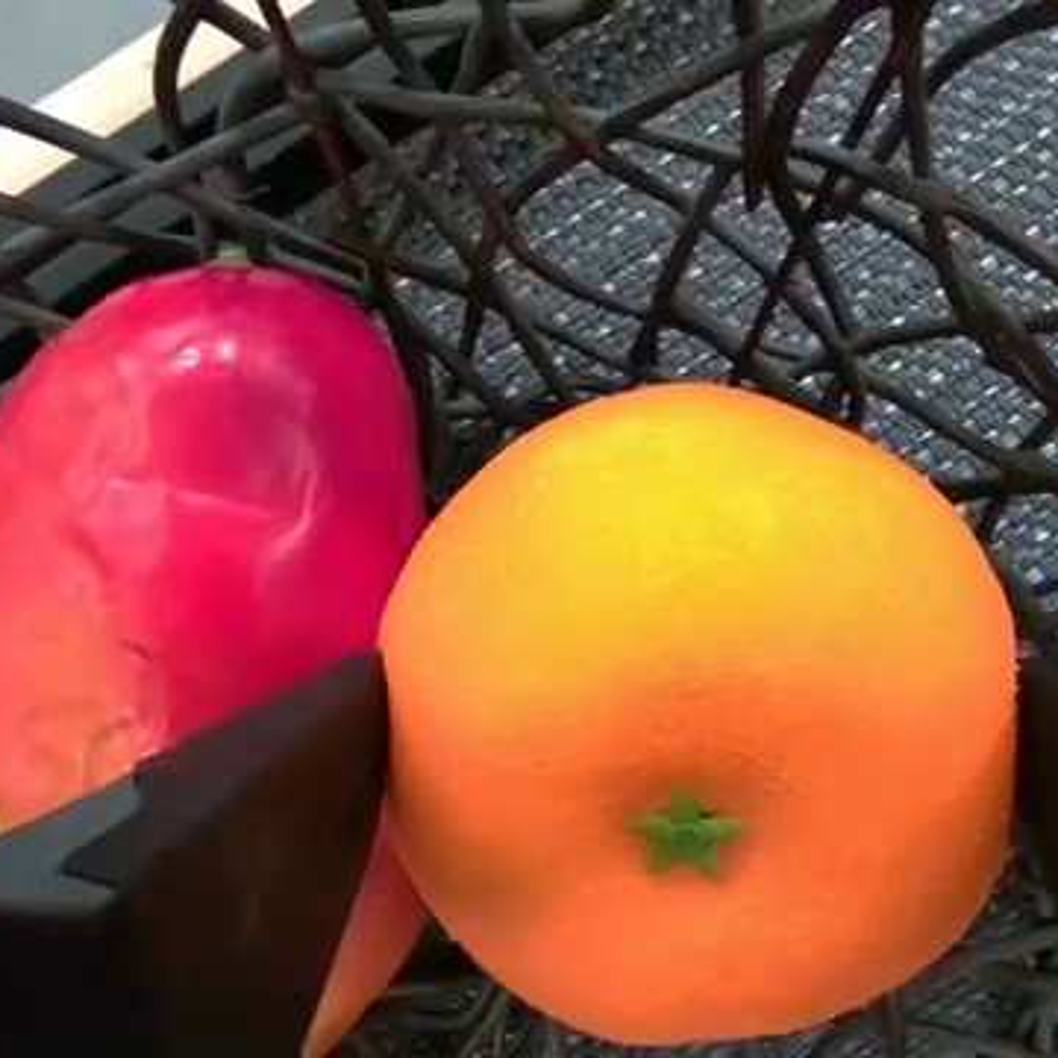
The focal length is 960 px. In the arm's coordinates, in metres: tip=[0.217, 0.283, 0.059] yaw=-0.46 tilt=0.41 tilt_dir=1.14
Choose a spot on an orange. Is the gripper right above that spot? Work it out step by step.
Orange: pixel (697, 706)
Spot straight below the gripper: (716, 702)
Gap right in the picture ≈ -0.003 m
Gap up in the picture ≈ 0.002 m
Picture right, in the arm's axes = (cos(yaw), sin(yaw)) = (cos(-0.46), sin(-0.46)) = (0.896, -0.444)
Picture up, in the arm's axes = (-sin(yaw), cos(yaw)) = (0.444, 0.896)
Move = gap right * picture right + gap up * picture up = -0.003 * (0.896, -0.444) + 0.002 * (0.444, 0.896) = (-0.002, 0.003) m
Target = tip + move = (0.217, 0.283) + (-0.002, 0.003) = (0.215, 0.286) m
Length of the move = sqrt((-0.002)^2 + 0.003^2) = 0.004 m
Lined up (within 0.02 m)? 0.004 < 0.02, so yes
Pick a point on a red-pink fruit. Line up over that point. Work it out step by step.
Red-pink fruit: pixel (183, 559)
Spot straight below the gripper: (716, 702)
Gap right in the picture ≈ -0.064 m
Gap up in the picture ≈ 0.017 m
Picture right, in the arm's axes = (cos(yaw), sin(yaw)) = (cos(-0.46), sin(-0.46)) = (0.896, -0.444)
Picture up, in the arm's axes = (-sin(yaw), cos(yaw)) = (0.444, 0.896)
Move = gap right * picture right + gap up * picture up = -0.064 * (0.896, -0.444) + 0.017 * (0.444, 0.896) = (-0.050, 0.044) m
Target = tip + move = (0.217, 0.283) + (-0.050, 0.044) = (0.167, 0.327) m
Length of the move = sqrt((-0.050)^2 + 0.044^2) = 0.067 m
Lined up already (within 0.02 m)? 0.067 >= 0.02, so no
